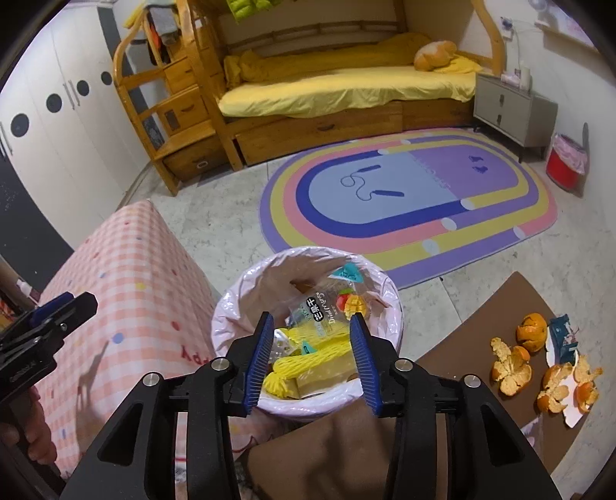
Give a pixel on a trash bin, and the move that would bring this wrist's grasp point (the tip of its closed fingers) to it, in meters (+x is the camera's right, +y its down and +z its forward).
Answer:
[227,315], offset (-0.131, 0.048, 0.218)

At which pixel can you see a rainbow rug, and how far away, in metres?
[408, 204], 0.813 metres

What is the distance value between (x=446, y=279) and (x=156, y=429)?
27.90 inches

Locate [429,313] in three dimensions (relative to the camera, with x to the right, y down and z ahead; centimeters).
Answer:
(31.2, 13.6, 56.1)

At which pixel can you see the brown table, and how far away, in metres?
[481, 319], 0.247 metres

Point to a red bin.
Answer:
[564, 164]

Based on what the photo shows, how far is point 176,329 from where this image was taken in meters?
0.263

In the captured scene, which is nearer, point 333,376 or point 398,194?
point 333,376

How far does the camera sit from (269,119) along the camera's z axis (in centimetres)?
103.7

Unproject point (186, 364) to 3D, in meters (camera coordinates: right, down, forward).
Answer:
(-0.143, 0.119, 0.229)

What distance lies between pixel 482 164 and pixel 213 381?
1.337m

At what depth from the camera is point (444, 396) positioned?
2.54 inches

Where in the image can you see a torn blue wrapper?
(562, 339)

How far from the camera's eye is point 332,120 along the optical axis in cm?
109.3

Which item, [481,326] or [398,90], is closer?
[481,326]

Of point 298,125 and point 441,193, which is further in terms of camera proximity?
point 298,125

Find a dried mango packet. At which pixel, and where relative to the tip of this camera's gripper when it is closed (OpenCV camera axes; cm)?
(327, 308), offset (2.7, 4.2, 26.8)

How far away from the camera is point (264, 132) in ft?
3.569

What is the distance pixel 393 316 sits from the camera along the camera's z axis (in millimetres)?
294

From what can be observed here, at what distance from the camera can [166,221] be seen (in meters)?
1.096

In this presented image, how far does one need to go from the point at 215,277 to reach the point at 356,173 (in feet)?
2.372

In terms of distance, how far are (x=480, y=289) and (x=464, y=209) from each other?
0.347 m

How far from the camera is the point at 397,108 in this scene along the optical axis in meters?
1.062
